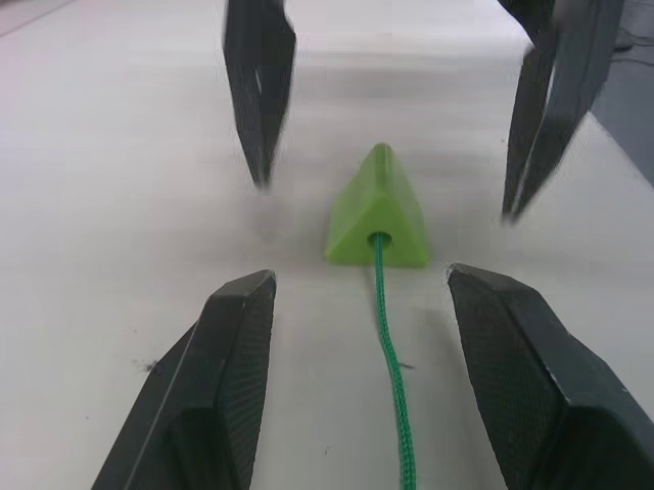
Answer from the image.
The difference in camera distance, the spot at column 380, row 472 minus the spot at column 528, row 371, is 2.3 centimeters.
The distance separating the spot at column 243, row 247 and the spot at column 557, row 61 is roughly 10.1 centimeters.
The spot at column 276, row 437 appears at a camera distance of 8.9 centimeters.
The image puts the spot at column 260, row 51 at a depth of 11.0 centimeters.
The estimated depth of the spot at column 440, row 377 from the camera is 9.9 centimeters.
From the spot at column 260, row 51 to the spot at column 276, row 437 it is 9.9 centimeters.
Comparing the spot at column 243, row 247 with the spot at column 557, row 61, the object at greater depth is the spot at column 243, row 247.
